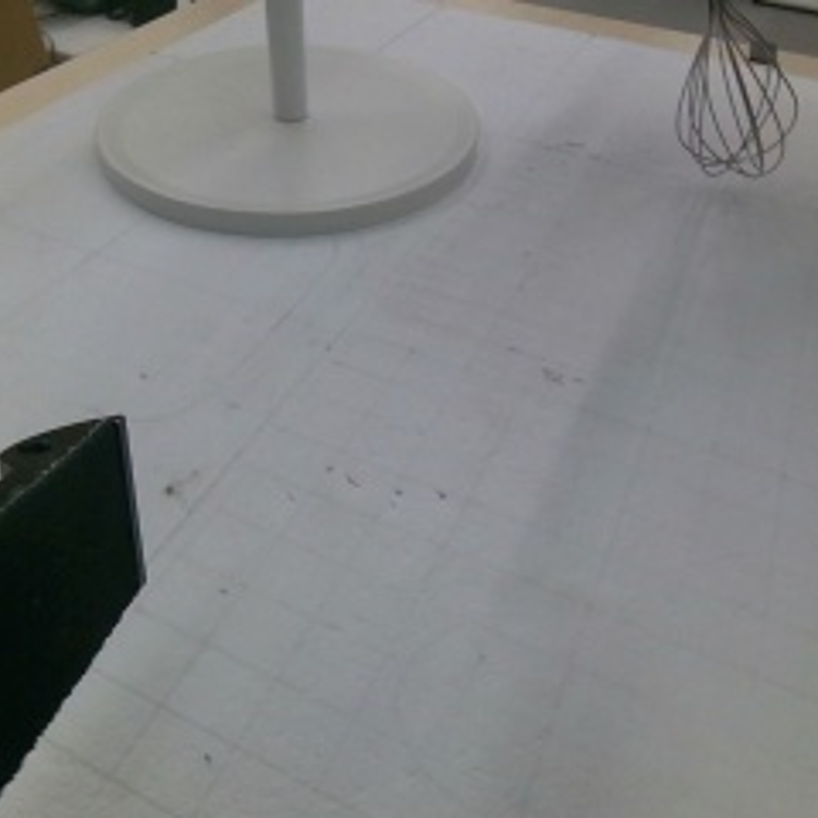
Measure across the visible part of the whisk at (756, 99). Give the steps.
Actual size: about 7.4 cm
Endpoints: (690, 79), (794, 111)
Size in the image = sqrt((794 - 690)^2 + (111 - 79)^2) = 109 px
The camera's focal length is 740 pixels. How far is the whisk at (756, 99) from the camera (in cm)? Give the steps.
Distance = focal length * actual size / size in the image = 740 * 7.4 / 109 = 50.2 cm
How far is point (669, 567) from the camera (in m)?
0.232
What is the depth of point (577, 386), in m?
0.290
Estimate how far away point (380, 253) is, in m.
0.347
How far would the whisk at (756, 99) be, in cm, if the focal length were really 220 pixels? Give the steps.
Distance = focal length * actual size / size in the image = 220 * 7.4 / 109 = 14.9 cm
